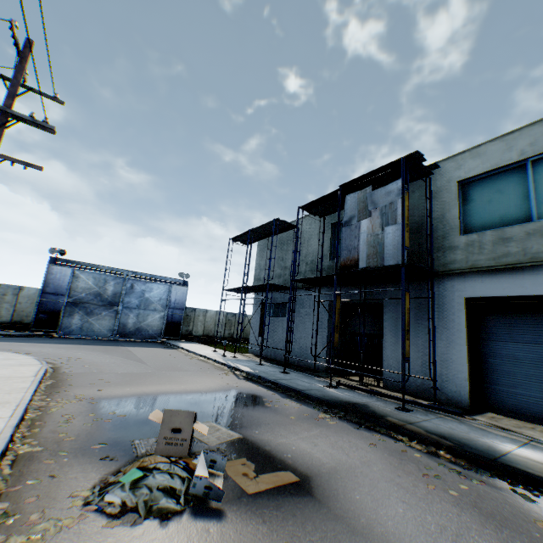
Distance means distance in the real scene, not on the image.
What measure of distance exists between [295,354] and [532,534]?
1402 centimetres

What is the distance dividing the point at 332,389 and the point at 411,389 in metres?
3.43

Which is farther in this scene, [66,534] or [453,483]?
[453,483]

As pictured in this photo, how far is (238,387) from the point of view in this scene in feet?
33.8

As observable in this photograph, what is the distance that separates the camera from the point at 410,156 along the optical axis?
10266 mm

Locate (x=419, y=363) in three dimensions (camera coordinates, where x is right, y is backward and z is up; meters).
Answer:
(6.09, -11.16, -3.79)

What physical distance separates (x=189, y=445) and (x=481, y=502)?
15.3ft

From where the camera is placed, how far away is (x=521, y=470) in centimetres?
499

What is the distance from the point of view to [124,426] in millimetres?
5699

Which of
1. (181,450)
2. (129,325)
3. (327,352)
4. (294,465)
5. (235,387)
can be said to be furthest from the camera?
(129,325)

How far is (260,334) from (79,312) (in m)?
16.0

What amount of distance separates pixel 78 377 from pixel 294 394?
756 centimetres

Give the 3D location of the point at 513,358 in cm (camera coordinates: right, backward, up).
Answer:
(810, -908, -291)

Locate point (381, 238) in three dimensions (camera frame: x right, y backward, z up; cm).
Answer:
(427, -1054, 127)

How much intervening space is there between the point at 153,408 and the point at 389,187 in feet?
35.8

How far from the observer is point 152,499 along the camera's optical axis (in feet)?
11.5

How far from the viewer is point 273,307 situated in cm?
2056

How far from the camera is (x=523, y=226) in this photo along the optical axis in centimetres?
916

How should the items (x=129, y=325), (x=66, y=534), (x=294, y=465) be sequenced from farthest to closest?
(x=129, y=325) → (x=294, y=465) → (x=66, y=534)

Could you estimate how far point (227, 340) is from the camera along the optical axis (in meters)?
30.7

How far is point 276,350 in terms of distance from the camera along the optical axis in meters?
19.0

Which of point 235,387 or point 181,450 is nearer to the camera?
point 181,450
